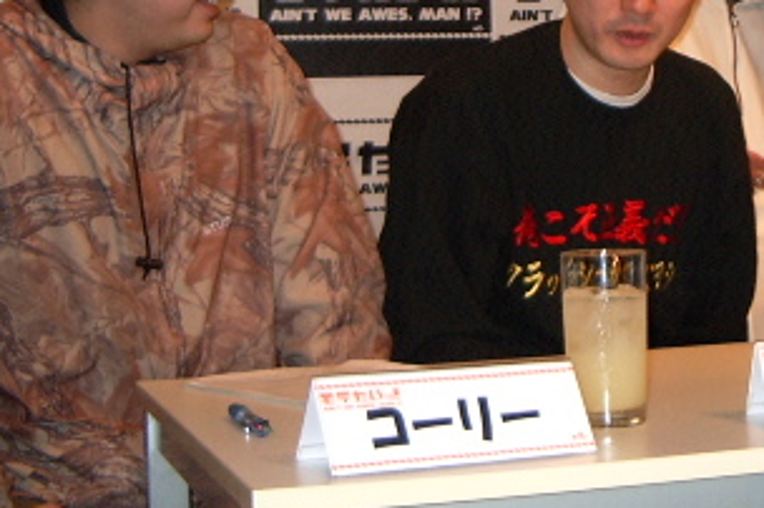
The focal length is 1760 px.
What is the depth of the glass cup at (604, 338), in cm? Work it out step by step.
Endpoints: (604, 248), (604, 427)
True size: about 15.1 cm
Size in pixels = 427 - 248 = 179 px
Distance = focal length * true size / size in pixels = 1760 * 15.1 / 179 = 148.5 cm
